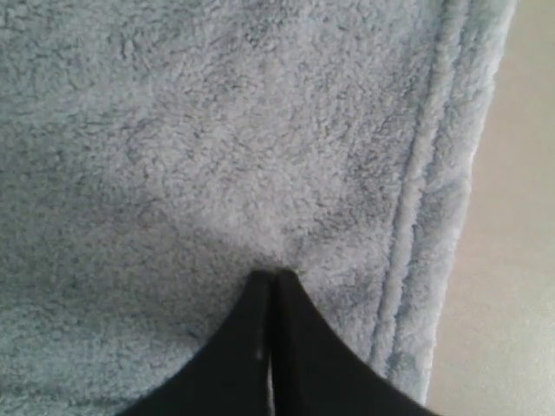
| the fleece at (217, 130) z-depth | 111 mm |
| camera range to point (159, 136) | 108 mm |
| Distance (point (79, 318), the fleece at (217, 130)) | 59 mm |
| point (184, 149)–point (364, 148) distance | 50 mm |
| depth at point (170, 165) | 110 mm |
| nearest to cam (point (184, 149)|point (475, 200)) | point (184, 149) |
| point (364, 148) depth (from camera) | 121 mm |
